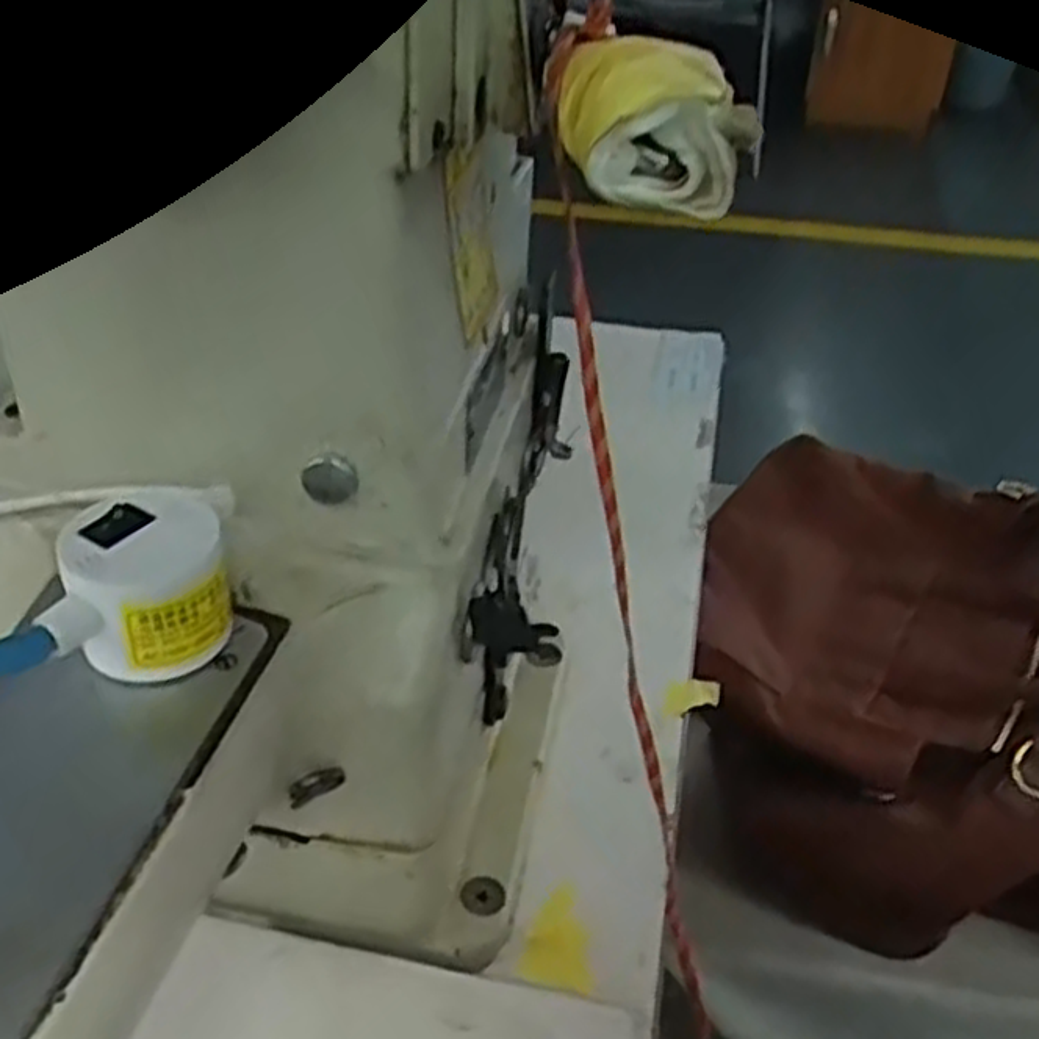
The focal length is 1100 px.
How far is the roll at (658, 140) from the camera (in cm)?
23.4
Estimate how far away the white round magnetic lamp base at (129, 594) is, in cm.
26.1
